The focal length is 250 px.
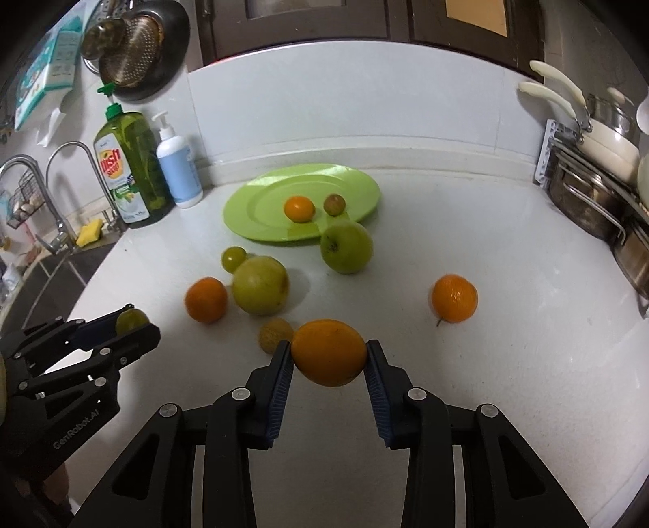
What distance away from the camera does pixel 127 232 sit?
371mm

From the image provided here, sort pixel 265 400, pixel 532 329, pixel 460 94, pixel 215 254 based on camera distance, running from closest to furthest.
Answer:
pixel 265 400 → pixel 532 329 → pixel 215 254 → pixel 460 94

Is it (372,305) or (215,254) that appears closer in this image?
(372,305)

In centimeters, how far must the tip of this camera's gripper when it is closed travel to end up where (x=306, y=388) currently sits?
5.8

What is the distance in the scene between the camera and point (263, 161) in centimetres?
41.3

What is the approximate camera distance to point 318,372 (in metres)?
0.103

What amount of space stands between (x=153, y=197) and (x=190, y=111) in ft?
0.577

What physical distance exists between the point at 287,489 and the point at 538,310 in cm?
26.8

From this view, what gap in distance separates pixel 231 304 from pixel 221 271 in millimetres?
55

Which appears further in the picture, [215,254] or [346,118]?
[346,118]

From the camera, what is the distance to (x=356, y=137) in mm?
394

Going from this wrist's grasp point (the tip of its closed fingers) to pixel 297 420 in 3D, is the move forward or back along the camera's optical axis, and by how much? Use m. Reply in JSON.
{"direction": "forward", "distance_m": 0.021}

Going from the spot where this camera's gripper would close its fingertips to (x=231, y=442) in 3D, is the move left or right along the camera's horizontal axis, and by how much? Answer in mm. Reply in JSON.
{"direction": "left", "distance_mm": 28}

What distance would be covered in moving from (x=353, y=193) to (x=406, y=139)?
0.592ft

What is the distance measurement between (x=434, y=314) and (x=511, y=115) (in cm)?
46.7

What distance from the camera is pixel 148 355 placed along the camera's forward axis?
187mm

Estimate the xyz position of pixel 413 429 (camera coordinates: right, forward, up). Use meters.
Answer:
(0.027, 0.065, -0.047)

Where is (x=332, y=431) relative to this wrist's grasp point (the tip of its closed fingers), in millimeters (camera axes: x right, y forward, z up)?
(2, 14, -63)

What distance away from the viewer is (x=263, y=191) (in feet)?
1.206

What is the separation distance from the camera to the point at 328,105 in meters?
0.351

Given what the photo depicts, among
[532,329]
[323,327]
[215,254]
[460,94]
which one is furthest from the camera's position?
[460,94]

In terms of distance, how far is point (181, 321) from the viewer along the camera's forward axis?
216 millimetres

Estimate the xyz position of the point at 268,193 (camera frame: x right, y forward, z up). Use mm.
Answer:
(-93, 370, 136)

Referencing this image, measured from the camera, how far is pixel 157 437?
0.051m

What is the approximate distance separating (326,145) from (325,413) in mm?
413

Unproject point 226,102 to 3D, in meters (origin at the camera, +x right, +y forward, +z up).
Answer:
(-0.179, 0.333, 0.312)
